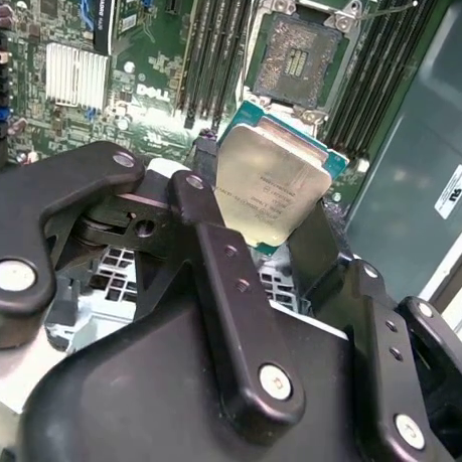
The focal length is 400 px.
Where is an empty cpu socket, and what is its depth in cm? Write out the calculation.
Position in the image: (295, 61)
Endpoints: (286, 101), (308, 22)
Size in the image = sqrt((308 - 286)**2 + (101 - 22)**2) = 82 px
Real size ~ 5.7 cm
Depth = focal length * real size / size in the image = 400 * 5.7 / 82 = 27.8 cm
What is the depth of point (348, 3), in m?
0.28
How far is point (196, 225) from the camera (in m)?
0.09
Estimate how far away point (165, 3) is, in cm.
27.9
